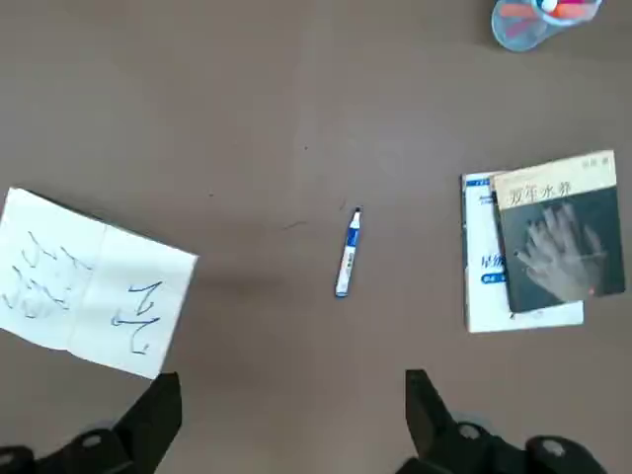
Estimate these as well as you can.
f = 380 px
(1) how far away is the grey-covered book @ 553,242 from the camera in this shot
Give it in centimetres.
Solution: Roughly 54.2 centimetres
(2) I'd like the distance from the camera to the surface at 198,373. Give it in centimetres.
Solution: Roughly 59.9 centimetres
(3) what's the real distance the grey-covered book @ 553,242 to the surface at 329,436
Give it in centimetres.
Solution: Roughly 45.2 centimetres
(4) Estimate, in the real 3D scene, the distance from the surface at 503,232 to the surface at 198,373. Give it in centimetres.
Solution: Roughly 50.6 centimetres
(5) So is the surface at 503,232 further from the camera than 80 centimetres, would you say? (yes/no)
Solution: No
